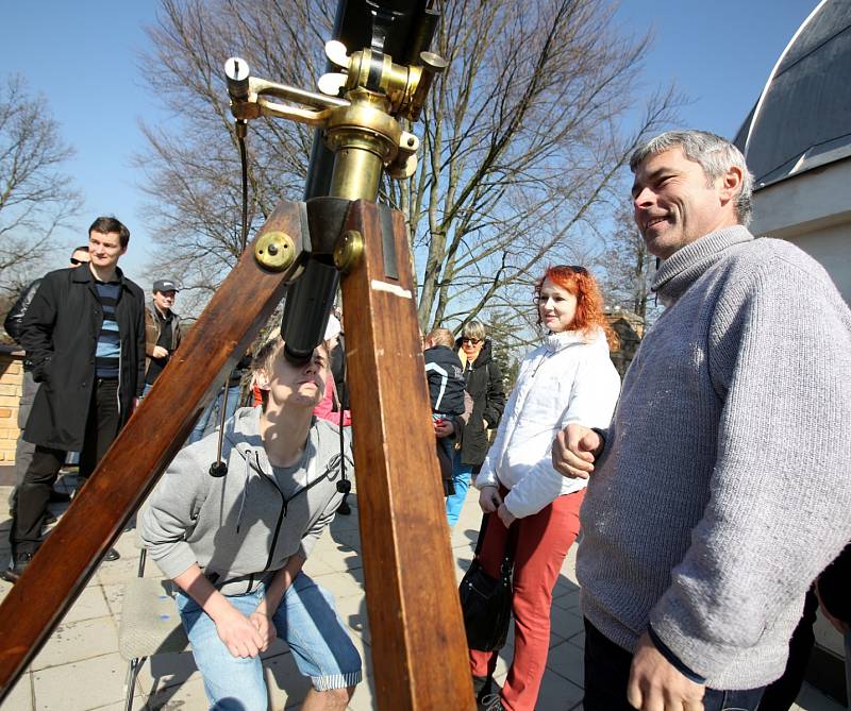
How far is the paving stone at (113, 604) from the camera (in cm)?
323.2
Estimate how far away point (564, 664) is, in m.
3.064
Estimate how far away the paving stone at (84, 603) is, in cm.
309.8
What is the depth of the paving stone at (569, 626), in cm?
351.6
